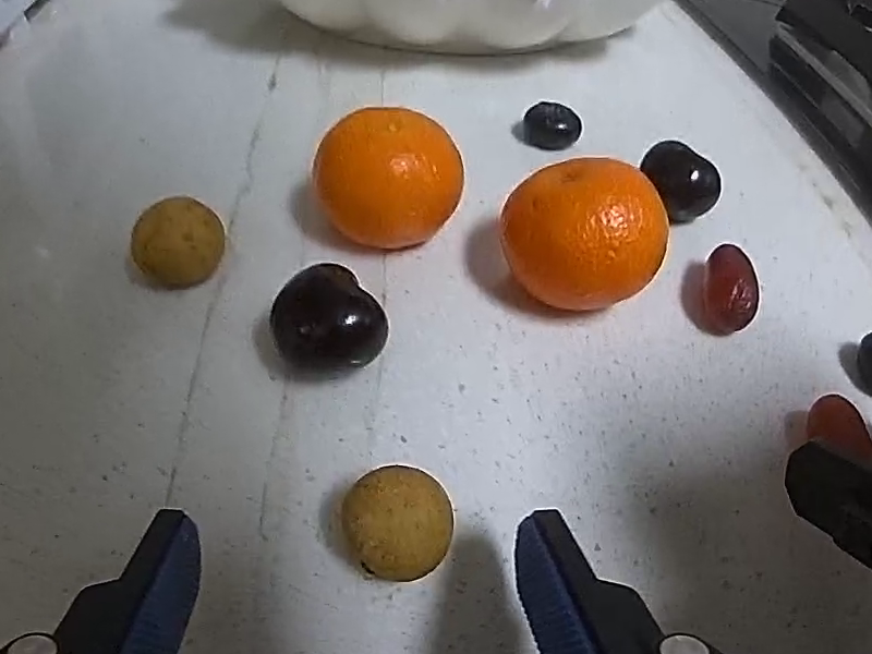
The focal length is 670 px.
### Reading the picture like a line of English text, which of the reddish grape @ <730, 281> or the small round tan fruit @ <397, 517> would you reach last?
The reddish grape.

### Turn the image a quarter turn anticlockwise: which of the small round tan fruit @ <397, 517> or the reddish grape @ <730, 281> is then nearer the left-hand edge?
The reddish grape.

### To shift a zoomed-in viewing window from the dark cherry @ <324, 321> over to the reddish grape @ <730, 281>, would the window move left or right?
Right.

